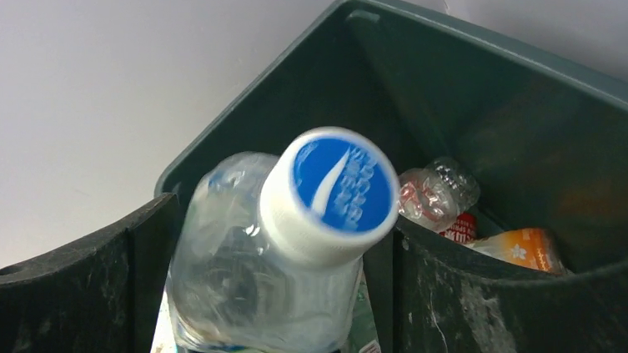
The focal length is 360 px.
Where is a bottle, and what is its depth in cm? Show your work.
Location: (440, 192)
Opposite edges: (413, 168), (456, 217)
Apparent span = √((456 − 413)² + (217 − 168)²) = 65 px
Actual span ≈ 6.5 cm
Distance = focal length × actual span / apparent span = 360 × 6.5 / 65 = 36.0 cm
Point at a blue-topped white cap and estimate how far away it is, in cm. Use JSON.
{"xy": [330, 194], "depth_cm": 8.3}
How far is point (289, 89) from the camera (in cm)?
34.9
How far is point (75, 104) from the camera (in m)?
0.430
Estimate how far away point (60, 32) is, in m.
0.370
